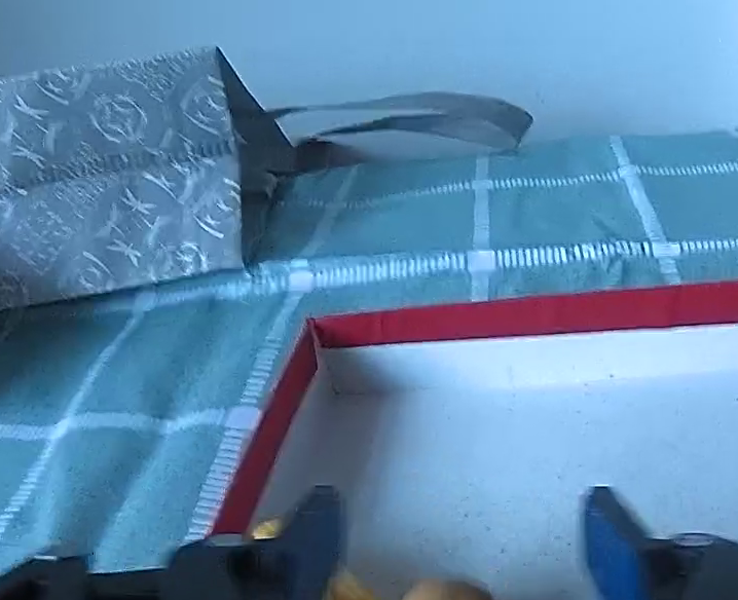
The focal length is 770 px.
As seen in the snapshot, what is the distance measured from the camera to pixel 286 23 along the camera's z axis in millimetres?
642

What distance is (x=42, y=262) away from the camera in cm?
40.3

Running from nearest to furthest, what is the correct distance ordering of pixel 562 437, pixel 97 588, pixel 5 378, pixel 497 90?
1. pixel 97 588
2. pixel 562 437
3. pixel 5 378
4. pixel 497 90

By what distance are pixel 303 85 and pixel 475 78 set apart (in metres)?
0.15

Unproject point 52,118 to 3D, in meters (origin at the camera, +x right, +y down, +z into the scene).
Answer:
(-0.173, -0.098, 0.386)

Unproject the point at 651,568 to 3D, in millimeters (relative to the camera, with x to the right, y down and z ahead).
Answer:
(37, 36, 93)

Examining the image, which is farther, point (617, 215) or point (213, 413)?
point (617, 215)

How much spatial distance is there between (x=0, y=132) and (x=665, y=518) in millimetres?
381

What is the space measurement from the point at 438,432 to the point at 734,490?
10.3 cm

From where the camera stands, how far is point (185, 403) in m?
0.32

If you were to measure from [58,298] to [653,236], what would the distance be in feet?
1.04

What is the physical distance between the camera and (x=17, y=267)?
40.4cm

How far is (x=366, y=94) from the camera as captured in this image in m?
0.66

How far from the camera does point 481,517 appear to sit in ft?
0.74

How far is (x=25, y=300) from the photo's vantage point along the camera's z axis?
1.323 feet

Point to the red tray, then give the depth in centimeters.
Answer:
(678, 302), 26.1 centimeters

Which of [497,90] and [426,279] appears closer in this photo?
[426,279]

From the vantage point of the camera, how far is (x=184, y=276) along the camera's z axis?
1.350 feet
